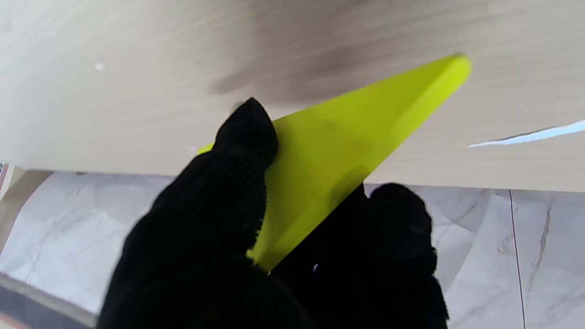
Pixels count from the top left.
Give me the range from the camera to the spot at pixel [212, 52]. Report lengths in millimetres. 131mm
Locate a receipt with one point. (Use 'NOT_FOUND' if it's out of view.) NOT_FOUND
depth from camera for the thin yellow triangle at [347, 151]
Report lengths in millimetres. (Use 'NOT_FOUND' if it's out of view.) 86mm
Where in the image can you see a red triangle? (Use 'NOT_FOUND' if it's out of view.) NOT_FOUND
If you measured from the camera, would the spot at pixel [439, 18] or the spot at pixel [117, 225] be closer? The spot at pixel [439, 18]
